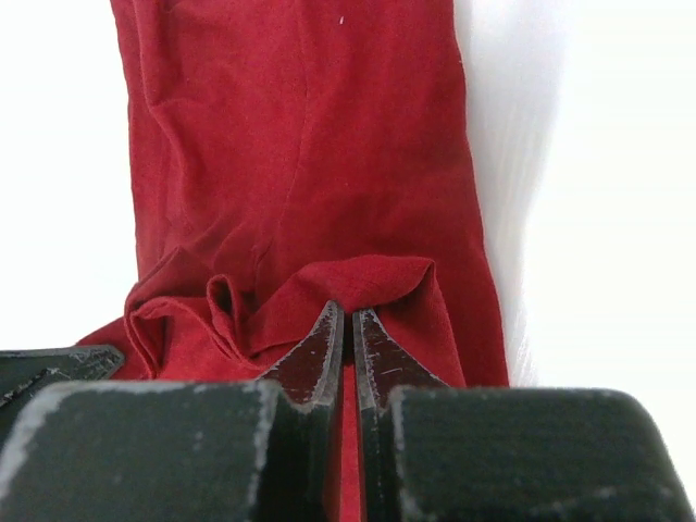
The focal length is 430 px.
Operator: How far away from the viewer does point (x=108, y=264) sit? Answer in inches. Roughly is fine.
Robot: It's 13 inches away.
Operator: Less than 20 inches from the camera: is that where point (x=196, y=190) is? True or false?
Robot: True.
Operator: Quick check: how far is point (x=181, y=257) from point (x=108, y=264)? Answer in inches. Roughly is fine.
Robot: 5 inches or so.
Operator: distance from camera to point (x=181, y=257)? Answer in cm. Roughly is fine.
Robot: 25 centimetres.
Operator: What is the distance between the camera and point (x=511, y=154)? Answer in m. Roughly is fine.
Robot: About 0.18 metres from the camera.
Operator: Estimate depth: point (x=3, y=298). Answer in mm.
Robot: It's about 414 millimetres away.
